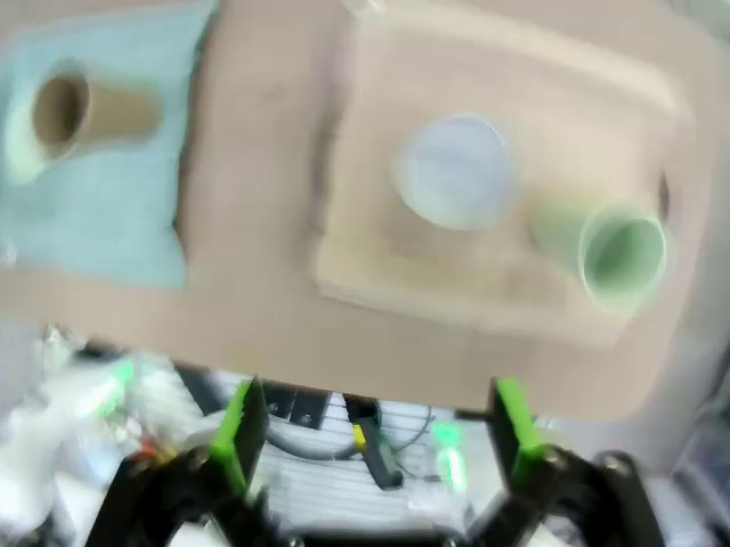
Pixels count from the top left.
- What's the camera's distance to the beige cloth mat at (376, 256)?
- 45.1 centimetres
- Guess how far the point at (715, 414) is from the lens.
- 138.2 centimetres
- Say whether the point at (606, 27) is located less than 20 centimetres from the camera that shot this. (Y/N)
- N
- The beige cloth mat at (376, 256) is how far from the point at (686, 75)?
- 46.8 centimetres
- How far into the scene is the point at (424, 52), counting from the camera?
- 37.9 centimetres
